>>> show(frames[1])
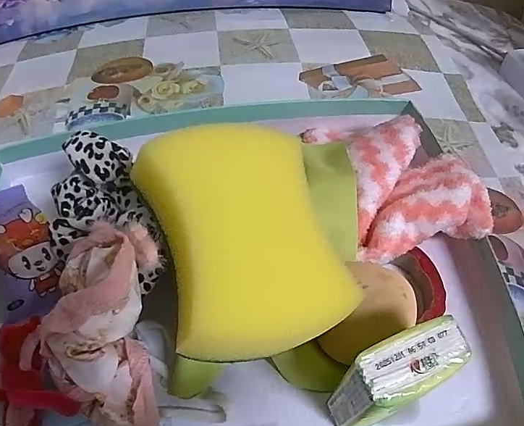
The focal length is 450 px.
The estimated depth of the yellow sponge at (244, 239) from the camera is 168 mm.
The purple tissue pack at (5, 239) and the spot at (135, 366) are 101 mm apart.
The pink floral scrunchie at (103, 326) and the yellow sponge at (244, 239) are 62 mm apart.
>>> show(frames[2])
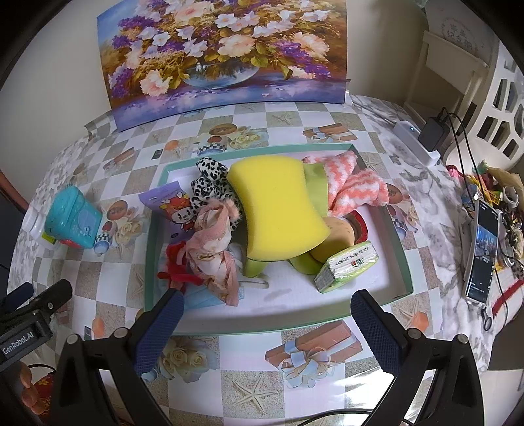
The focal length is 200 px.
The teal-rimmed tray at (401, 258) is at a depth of 193 mm.
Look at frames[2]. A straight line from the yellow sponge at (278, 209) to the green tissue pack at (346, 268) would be 75 mm long.
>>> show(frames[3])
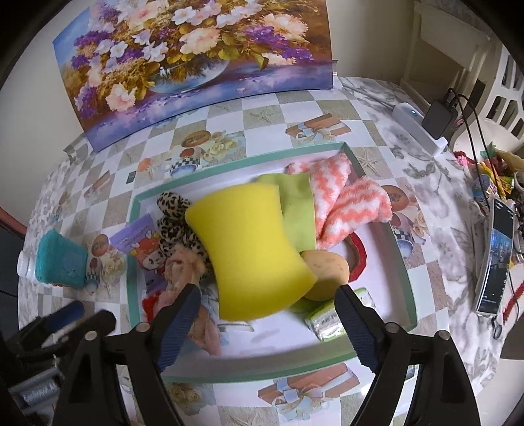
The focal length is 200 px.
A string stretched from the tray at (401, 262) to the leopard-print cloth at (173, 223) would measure 225 mm.
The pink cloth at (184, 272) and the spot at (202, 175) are 139 mm apart.
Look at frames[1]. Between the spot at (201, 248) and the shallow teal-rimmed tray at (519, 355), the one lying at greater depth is the shallow teal-rimmed tray at (519, 355).
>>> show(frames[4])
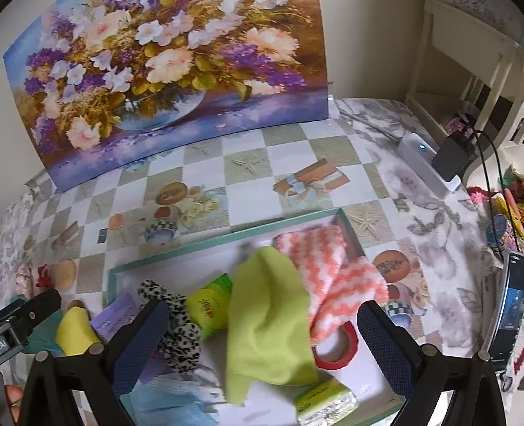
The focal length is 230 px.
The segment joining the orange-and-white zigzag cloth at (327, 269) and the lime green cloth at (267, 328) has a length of 72 mm.
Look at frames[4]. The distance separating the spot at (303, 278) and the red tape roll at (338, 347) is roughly 86 mm.
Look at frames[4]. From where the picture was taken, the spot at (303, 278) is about 191 mm away.
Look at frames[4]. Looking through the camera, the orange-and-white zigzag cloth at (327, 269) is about 189 mm away.
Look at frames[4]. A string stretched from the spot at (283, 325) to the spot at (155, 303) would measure 112 mm.
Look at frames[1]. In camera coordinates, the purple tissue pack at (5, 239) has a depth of 197 mm.
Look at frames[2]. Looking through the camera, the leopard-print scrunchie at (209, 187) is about 211 mm away.
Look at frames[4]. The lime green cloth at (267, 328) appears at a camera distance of 165 mm.
